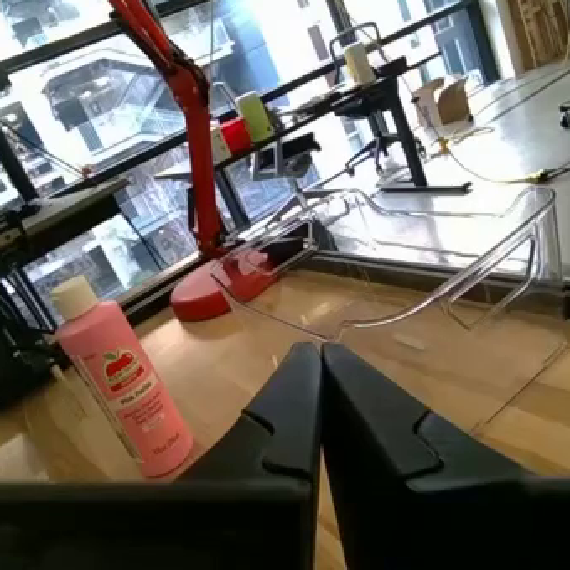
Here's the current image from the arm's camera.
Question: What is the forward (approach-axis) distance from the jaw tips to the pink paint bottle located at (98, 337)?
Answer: The pink paint bottle located at (98, 337) is 24.4 centimeters ahead.

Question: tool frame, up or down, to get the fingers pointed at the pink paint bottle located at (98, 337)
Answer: In the gripper's own frame, pointing straight at the pink paint bottle located at (98, 337) requires the gripper to move down.

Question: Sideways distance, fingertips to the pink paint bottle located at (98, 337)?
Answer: Roughly 13.4 centimeters to the left.

